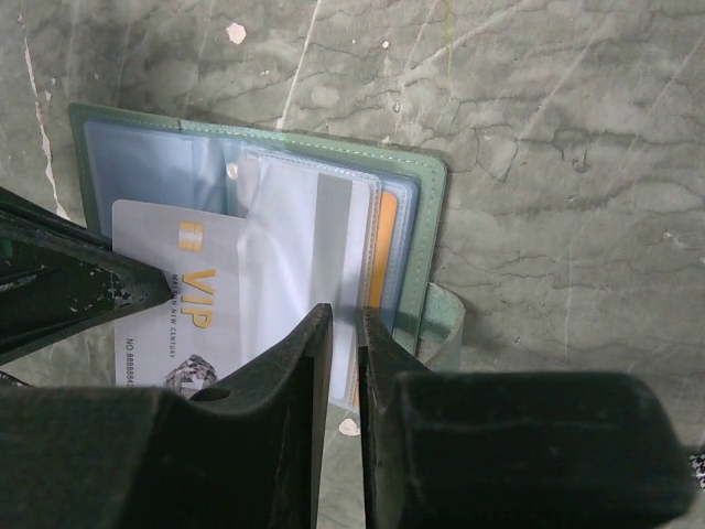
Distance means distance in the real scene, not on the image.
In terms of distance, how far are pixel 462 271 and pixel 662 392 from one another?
7.0 cm

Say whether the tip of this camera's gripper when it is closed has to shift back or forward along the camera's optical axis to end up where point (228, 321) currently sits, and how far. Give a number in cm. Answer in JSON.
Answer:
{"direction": "forward", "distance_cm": 2.7}

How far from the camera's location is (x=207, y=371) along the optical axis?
0.185 m

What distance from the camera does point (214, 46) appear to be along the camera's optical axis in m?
0.154

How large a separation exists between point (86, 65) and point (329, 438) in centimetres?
19.2

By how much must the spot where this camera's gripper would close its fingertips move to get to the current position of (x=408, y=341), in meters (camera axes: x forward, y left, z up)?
(0.008, -0.020, -0.012)

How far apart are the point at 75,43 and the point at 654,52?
0.690ft

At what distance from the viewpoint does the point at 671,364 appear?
0.126 metres

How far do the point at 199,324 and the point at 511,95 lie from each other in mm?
142

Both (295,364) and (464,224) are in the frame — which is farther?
(464,224)

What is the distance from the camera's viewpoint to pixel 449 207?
13.8cm

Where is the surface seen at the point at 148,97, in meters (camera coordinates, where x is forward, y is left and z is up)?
(0.174, 0.086, 0.066)

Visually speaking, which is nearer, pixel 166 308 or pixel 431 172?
pixel 431 172

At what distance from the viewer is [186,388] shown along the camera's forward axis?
188 mm

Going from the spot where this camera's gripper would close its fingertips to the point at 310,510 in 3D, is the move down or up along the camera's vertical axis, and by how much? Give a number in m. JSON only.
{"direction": "down", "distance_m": 0.037}

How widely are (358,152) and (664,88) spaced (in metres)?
0.085

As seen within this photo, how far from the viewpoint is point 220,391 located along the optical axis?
0.077 m

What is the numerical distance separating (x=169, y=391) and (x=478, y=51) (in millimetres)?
120

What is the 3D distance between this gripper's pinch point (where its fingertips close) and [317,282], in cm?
1.7

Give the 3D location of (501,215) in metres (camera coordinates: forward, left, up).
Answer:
(0.132, -0.043, 0.014)

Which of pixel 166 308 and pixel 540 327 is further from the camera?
pixel 166 308

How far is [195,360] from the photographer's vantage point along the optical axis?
18.3 cm

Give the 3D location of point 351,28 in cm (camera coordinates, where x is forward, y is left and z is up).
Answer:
(13.2, 0.3, 7.2)

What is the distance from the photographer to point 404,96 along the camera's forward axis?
13.3 cm

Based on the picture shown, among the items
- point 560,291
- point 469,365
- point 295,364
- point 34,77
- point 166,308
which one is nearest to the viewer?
point 295,364

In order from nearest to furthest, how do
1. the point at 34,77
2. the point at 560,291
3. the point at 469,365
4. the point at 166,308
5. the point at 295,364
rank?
the point at 295,364, the point at 560,291, the point at 469,365, the point at 166,308, the point at 34,77

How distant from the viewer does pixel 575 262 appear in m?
0.128
